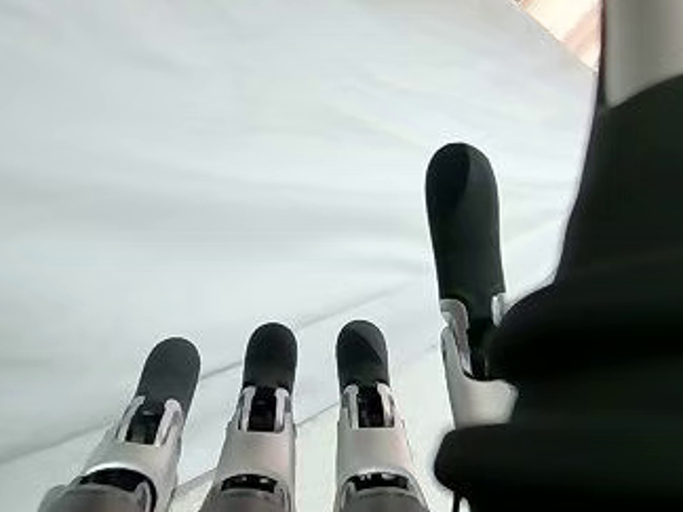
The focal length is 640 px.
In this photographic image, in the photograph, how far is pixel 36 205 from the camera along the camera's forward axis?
29.6cm

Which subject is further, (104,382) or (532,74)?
(532,74)

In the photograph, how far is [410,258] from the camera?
16.33 inches

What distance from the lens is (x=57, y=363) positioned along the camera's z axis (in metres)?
0.27

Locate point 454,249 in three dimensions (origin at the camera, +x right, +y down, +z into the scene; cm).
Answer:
(1.8, -0.1, 10.4)

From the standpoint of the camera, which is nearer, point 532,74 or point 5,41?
point 5,41

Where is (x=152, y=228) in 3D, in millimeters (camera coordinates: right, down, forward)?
(-94, -14, 318)

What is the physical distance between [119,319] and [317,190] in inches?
6.22

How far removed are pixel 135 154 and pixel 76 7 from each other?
138 millimetres

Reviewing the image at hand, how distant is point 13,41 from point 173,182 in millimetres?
133

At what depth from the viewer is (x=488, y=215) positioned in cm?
10.4

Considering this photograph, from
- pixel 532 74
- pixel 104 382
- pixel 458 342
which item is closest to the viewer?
pixel 458 342

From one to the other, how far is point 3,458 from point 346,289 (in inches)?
7.32

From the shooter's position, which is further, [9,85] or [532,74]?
[532,74]

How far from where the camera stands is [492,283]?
0.340 ft

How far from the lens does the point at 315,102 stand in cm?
46.3

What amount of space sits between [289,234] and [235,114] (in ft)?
0.32

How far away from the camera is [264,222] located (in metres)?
0.36

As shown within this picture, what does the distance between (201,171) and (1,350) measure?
0.14 metres

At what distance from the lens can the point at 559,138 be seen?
76.8 cm

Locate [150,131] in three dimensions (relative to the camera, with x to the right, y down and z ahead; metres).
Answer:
(-0.109, -0.071, 0.359)

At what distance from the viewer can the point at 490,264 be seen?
10.4 cm

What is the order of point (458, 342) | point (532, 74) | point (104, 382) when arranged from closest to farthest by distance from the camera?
1. point (458, 342)
2. point (104, 382)
3. point (532, 74)
